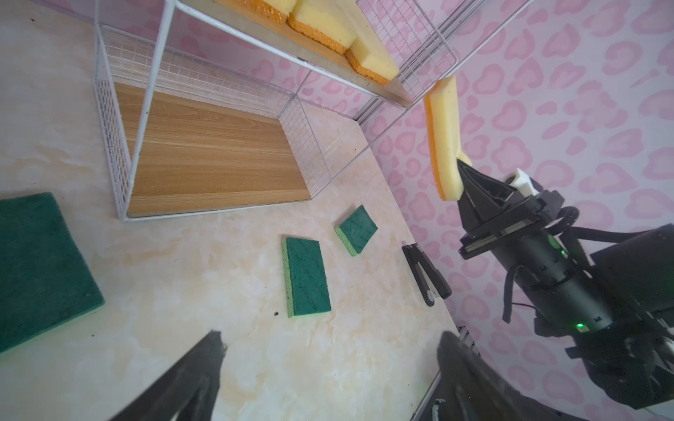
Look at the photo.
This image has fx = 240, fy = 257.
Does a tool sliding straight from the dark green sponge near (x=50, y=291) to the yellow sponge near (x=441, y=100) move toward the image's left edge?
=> No
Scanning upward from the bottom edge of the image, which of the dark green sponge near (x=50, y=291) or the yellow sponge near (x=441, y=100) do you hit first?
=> The dark green sponge
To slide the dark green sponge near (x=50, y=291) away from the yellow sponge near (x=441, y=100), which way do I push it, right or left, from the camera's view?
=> Left
